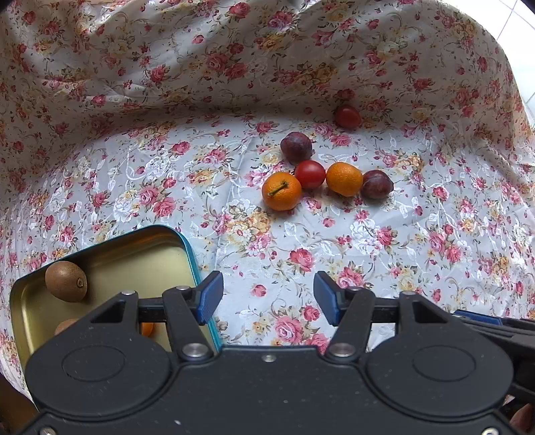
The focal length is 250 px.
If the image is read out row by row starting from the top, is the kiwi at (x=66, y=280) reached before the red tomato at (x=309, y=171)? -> no
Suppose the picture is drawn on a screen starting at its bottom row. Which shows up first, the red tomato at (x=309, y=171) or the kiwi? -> the kiwi
